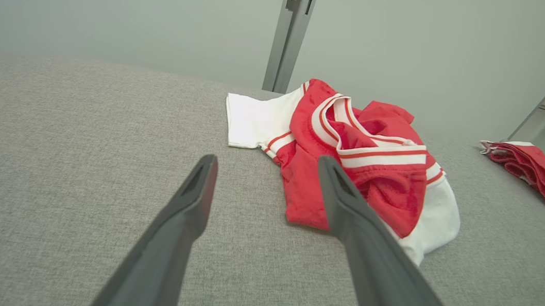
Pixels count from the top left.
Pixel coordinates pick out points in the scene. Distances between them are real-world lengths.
Straight-line distance, the spot at (234, 237) to the spot at (418, 291): fifteen centimetres.
Between the spot at (234, 237) and the spot at (354, 30), the object deeper in the scene is the spot at (354, 30).
Checking the spot at (102, 197) against the spot at (1, 291), the farther from the camera turns out to be the spot at (102, 197).
